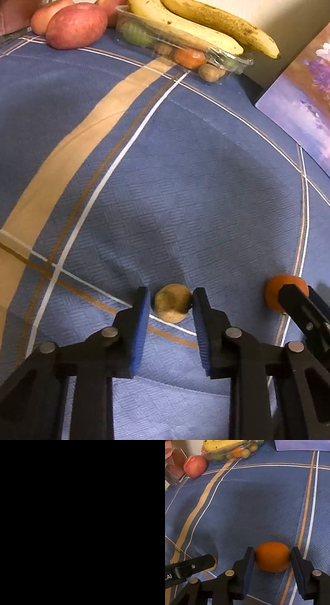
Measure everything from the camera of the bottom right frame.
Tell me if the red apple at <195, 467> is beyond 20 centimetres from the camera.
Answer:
Yes
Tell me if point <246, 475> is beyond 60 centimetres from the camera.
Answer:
No
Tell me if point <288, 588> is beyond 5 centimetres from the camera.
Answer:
Yes
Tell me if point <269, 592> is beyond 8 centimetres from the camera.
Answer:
Yes
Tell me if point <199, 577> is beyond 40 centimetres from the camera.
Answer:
No
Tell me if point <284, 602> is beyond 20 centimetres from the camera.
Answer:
No
